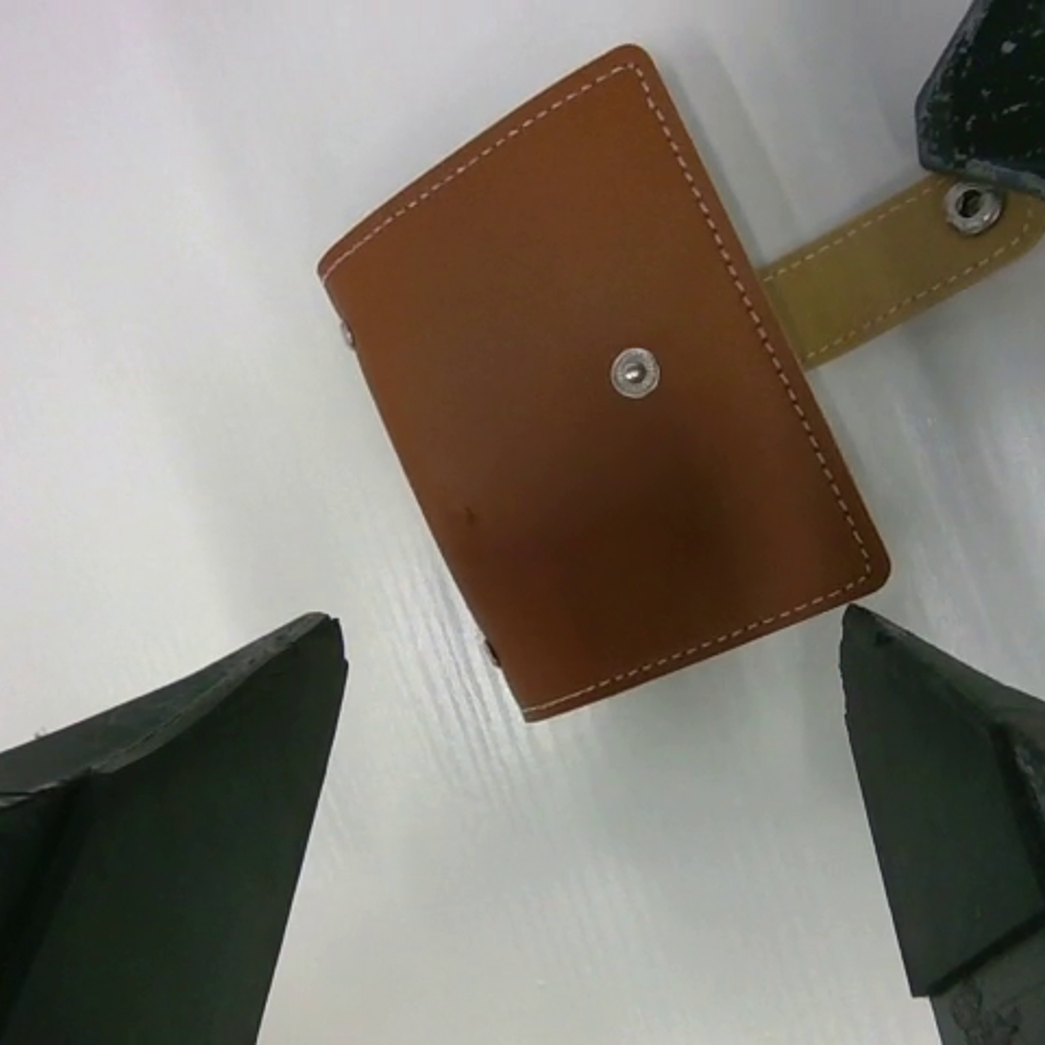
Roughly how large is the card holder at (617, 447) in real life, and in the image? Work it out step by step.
True size ≈ 10.4 cm
Edge pixels: (470, 142), (712, 654)
Apparent size = √((712 − 470)² + (654 − 142)²) = 566 px
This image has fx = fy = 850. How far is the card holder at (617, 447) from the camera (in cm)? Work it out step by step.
Distance = focal length × true size ÷ apparent size = 850 × 10.4 ÷ 566 = 15.6 cm
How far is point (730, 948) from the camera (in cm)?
18.0
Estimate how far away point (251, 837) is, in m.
0.110
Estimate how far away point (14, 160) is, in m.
0.212
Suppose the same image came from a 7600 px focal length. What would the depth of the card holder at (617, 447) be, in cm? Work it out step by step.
Distance = focal length × true size ÷ apparent size = 7600 × 10.4 ÷ 566 = 139.6 cm
